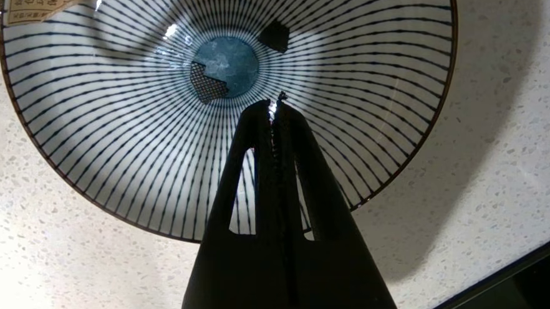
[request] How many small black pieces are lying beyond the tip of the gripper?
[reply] There are two small black pieces.
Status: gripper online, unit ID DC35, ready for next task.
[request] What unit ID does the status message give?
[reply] The unit ID is DC35.
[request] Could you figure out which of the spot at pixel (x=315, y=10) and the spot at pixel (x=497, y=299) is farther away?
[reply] The spot at pixel (x=497, y=299).
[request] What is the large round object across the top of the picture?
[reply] A striped bowl
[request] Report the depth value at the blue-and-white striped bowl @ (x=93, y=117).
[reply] 7.2 in.
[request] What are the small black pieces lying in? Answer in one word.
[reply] Bowl
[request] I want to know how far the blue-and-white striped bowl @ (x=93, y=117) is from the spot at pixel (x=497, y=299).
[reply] 11.2 in.
